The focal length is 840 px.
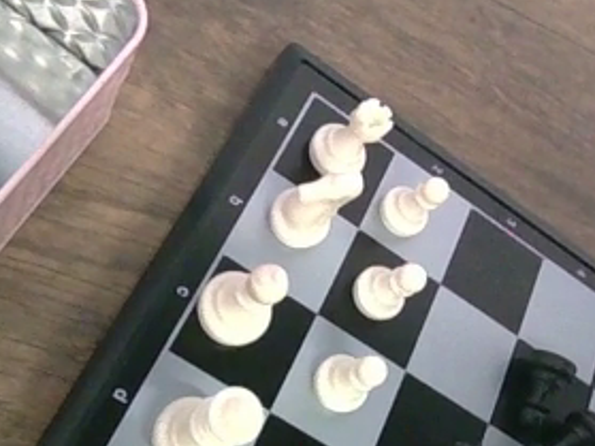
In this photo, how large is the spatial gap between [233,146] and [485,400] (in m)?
0.108

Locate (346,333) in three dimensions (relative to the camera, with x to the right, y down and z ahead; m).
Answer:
(0.014, 0.032, 0.240)

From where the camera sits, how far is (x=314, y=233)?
0.239 meters

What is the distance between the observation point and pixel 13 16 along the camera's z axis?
0.808 feet

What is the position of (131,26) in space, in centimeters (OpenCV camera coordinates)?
(-4.3, -5.0, 21.9)

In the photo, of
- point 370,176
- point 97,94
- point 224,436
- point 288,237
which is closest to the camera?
point 224,436

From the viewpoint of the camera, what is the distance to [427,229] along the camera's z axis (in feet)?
0.867

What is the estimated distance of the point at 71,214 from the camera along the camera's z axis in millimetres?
238

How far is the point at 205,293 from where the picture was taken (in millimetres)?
222

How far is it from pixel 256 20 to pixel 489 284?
0.388 ft

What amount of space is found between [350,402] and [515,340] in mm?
67

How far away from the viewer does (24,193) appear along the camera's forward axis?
7.98 inches

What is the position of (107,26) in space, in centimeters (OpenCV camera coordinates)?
(-5.1, -5.2, 22.8)

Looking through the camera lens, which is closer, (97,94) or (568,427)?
(97,94)

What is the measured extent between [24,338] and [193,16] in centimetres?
11.8

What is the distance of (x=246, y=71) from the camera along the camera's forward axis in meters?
0.278

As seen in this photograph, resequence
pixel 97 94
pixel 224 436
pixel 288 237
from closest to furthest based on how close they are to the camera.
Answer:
pixel 224 436, pixel 97 94, pixel 288 237

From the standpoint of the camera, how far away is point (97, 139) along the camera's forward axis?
0.249 metres

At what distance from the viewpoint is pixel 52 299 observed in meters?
0.227

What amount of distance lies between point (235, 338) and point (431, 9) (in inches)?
6.56

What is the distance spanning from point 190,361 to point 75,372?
3.1 centimetres

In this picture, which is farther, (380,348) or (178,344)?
(380,348)
